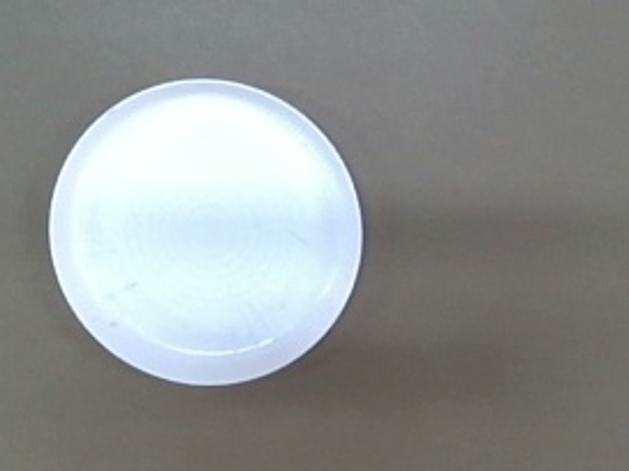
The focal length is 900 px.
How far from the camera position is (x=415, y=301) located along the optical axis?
552 millimetres

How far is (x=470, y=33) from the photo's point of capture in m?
0.523

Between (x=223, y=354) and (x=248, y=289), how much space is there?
0.044 metres

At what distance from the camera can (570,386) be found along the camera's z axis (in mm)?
560

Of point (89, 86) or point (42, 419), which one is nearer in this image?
point (89, 86)

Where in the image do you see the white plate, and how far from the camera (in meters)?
(206, 232), 0.542 meters

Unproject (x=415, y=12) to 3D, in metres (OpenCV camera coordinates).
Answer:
(0.059, -0.130, 0.522)

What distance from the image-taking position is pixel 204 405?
56.5 cm

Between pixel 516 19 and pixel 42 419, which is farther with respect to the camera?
pixel 42 419

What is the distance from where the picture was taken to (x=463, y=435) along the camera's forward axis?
56.7cm

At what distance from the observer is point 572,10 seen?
52.1 centimetres

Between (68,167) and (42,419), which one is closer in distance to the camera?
(68,167)

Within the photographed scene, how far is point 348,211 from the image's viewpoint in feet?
1.735

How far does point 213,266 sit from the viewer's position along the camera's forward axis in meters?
0.545

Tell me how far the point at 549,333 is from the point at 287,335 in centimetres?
16.3

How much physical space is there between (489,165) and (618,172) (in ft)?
0.258

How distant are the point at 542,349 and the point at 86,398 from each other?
0.288 metres

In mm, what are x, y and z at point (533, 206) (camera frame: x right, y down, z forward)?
(133, -17, 541)
